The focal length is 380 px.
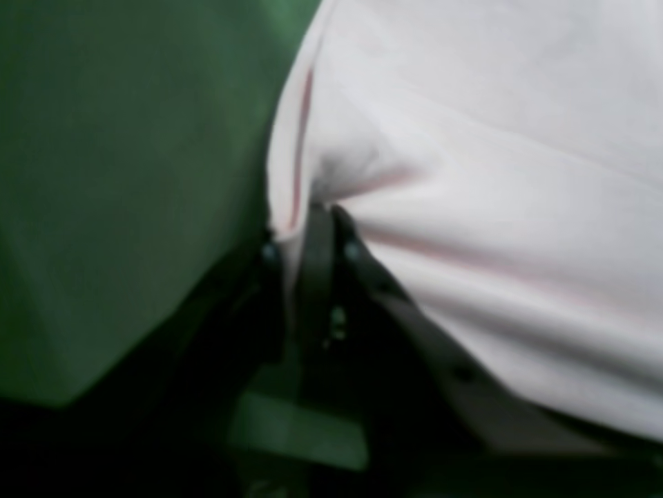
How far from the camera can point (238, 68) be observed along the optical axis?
172 mm

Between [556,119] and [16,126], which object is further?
[556,119]

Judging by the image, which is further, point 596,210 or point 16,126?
point 596,210

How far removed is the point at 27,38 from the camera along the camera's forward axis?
6.06 inches

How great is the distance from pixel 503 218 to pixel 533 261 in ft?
0.082

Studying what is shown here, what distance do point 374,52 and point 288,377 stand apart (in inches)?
6.15

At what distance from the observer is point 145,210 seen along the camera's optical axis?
0.543 feet

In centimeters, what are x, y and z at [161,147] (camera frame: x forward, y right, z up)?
(16.6, -7.8, 4.6)

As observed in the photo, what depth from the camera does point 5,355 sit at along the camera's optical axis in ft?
0.505

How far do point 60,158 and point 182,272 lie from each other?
0.243 ft

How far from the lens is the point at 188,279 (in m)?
0.170

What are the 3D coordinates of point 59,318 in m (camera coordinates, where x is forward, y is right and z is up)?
(0.159, -0.123, -0.031)

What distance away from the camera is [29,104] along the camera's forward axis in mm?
155

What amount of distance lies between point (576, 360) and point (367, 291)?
0.160 meters

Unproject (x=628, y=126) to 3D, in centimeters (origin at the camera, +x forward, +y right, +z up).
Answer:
(19.8, 14.7, 6.1)

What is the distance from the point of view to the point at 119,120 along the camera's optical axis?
0.163 m

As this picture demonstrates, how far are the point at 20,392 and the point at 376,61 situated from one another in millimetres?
219

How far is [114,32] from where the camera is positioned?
162 mm

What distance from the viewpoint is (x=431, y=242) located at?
17.2cm

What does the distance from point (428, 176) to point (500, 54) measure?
0.234ft
